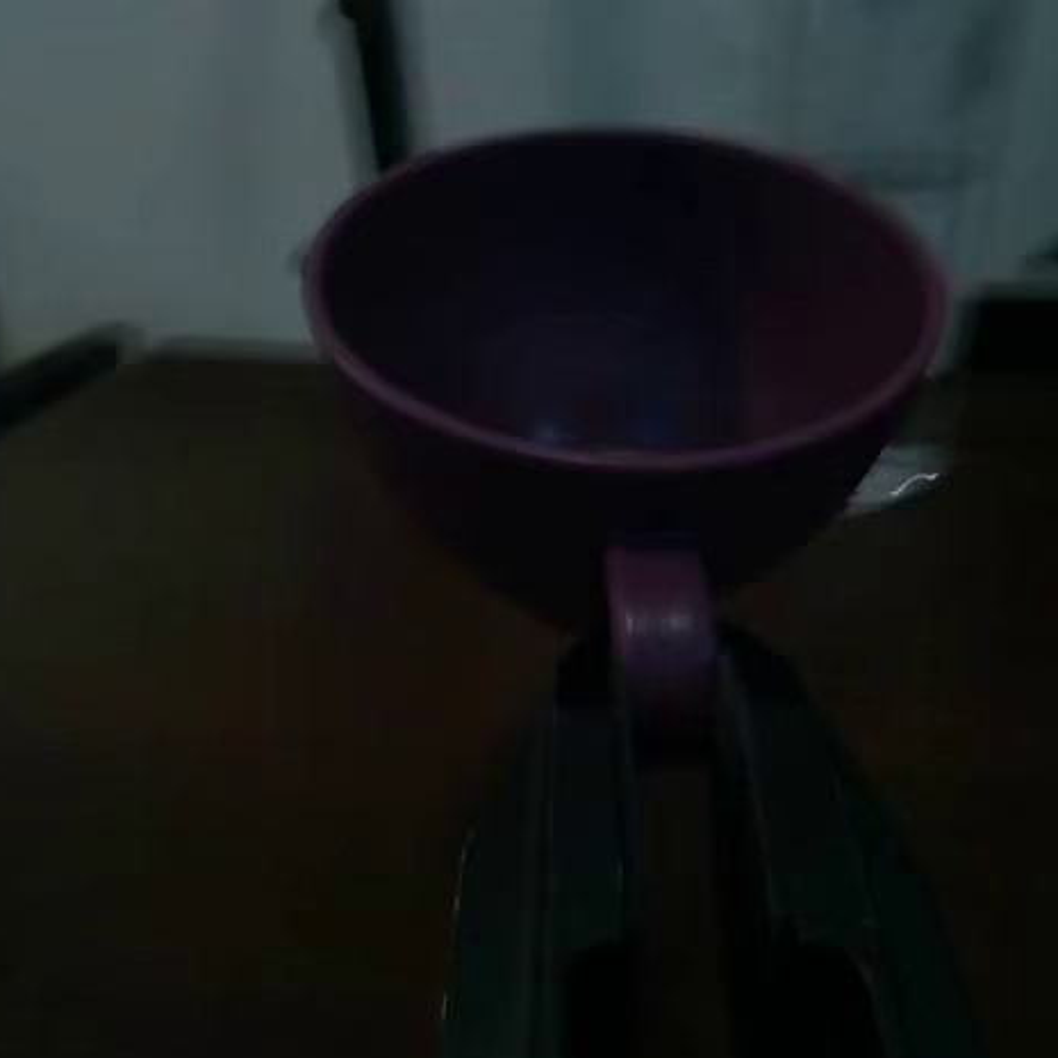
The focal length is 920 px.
Operator: Quick check: the purple cup at pixel (631,460) wider than 60 mm? Yes or no?
Robot: yes
Operator: Sanity check: how long is the cup handle at pixel (660,608) really? Roughly is fine.
Robot: about 23 mm
Operator: Taking depth into account, what's the distance between the cup handle at pixel (660,608) and the purple cup at pixel (631,460)? Roughly is fine.
Robot: about 15 mm
Operator: What gripper opening do I need for the cup handle at pixel (660,608)? Roughly is fine.
Robot: about 10 mm
Operator: What distance separates the cup handle at pixel (660,608) from the camera? Roughly is fine.
Robot: about 93 mm
